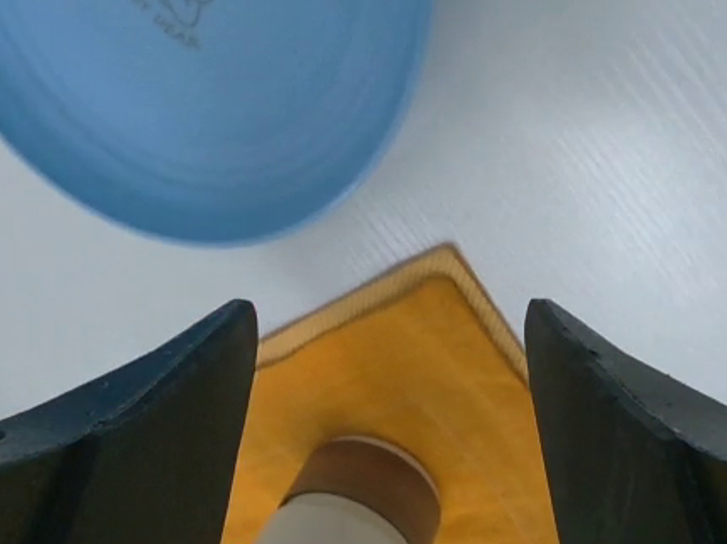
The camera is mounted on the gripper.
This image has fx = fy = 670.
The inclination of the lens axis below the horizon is 52 deg.
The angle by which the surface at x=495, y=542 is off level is 0 deg.
